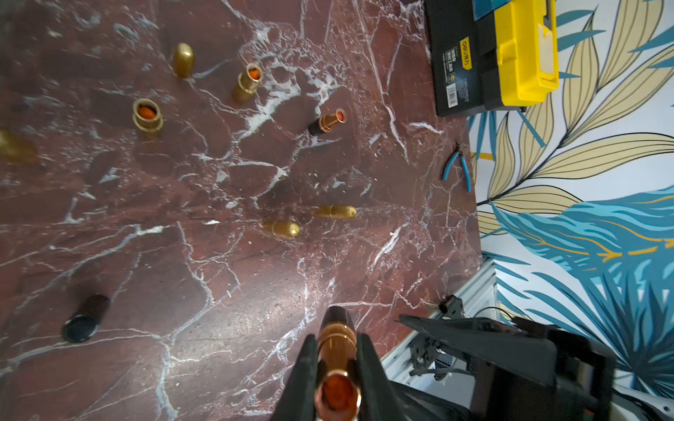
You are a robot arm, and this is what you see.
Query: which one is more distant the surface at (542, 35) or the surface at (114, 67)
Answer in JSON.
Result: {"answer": "surface at (542, 35)"}
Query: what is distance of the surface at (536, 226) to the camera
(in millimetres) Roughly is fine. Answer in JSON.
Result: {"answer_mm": 607}
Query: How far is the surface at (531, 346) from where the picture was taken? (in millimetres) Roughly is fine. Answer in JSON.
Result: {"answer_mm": 130}
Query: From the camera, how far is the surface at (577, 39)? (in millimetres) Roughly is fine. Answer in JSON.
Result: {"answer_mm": 481}
